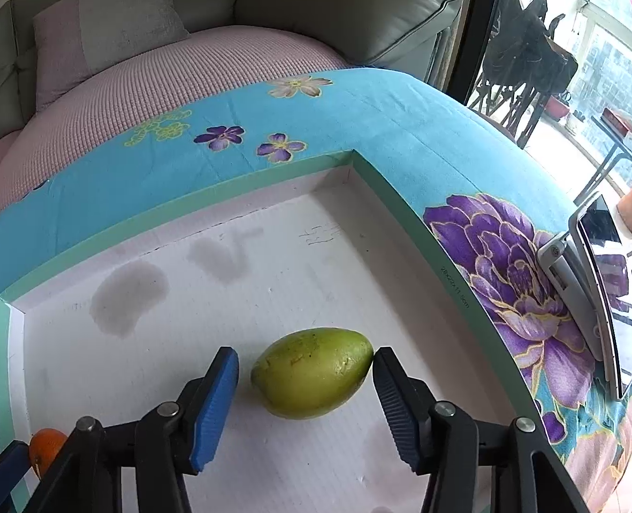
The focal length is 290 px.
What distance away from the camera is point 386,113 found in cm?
28.6

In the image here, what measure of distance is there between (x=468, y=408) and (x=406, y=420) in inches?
3.34

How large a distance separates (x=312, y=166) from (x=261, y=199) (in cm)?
4.2

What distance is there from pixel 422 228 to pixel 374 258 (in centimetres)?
3.6

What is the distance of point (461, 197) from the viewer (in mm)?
213

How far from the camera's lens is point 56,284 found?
0.476 ft

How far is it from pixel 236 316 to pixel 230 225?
0.067 meters

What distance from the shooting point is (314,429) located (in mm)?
123

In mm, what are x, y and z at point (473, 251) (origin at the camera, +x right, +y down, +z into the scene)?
(112, -6, 186)

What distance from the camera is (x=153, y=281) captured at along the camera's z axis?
0.163 meters

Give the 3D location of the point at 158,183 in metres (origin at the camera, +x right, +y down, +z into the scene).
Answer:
(-0.133, -0.065, 0.216)

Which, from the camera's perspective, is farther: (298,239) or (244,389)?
(298,239)

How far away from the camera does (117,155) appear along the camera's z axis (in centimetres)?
24.3

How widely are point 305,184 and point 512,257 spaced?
16.7cm

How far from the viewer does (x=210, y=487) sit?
102 millimetres

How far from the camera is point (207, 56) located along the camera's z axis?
0.388 meters

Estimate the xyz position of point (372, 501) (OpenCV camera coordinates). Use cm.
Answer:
(3.0, 11.9, 10.3)

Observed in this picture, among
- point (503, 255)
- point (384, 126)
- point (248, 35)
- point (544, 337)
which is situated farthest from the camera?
point (248, 35)

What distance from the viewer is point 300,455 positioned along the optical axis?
0.379 ft

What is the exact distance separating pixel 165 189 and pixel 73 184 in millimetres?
134

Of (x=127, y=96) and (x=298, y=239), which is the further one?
(x=127, y=96)

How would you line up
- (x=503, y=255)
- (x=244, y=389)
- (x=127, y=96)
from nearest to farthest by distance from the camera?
(x=244, y=389)
(x=503, y=255)
(x=127, y=96)

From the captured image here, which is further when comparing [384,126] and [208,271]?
[384,126]
